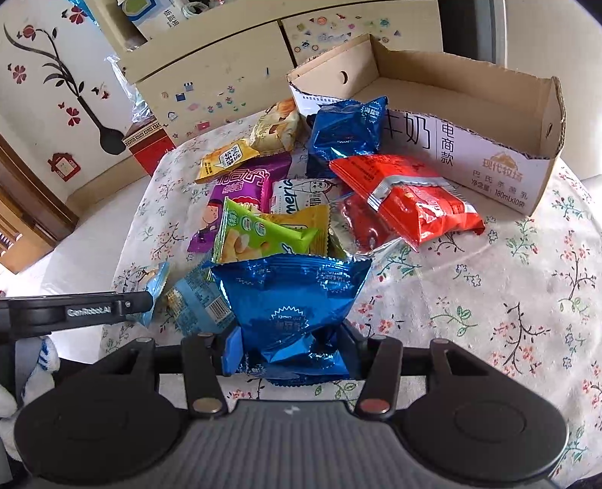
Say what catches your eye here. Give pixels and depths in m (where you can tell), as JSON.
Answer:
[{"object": "purple packet", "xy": [235, 192]}, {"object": "yellow packet", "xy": [307, 226], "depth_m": 0.206}, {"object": "red packet", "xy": [410, 199], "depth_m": 0.160}, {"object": "blue foil packet", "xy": [288, 298], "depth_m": 0.131}, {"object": "green packet", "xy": [254, 235], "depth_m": 0.202}]

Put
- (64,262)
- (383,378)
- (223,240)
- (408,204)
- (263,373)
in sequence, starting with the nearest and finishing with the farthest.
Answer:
1. (383,378)
2. (263,373)
3. (408,204)
4. (223,240)
5. (64,262)

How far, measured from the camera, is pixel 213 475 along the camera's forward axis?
0.111 feet

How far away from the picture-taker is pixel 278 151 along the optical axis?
31.4 centimetres

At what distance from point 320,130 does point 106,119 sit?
1063 millimetres

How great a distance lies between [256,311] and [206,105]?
0.440 meters

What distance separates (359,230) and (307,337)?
99 mm

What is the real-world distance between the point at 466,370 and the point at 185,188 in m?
0.379

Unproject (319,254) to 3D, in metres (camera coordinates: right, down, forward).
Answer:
(0.013, 0.007, 0.196)

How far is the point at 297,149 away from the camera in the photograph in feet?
1.105

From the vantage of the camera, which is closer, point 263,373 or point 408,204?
point 263,373

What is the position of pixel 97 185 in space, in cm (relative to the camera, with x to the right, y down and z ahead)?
(-96.1, -29.4, 106.9)

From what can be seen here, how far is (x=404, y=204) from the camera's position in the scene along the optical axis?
0.532 ft

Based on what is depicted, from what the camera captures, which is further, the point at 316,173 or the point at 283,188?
the point at 316,173

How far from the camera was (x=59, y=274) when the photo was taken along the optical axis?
931 mm

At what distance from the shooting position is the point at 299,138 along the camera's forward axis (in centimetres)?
35.1

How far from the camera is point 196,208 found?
0.329 metres

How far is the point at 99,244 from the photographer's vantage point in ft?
3.014
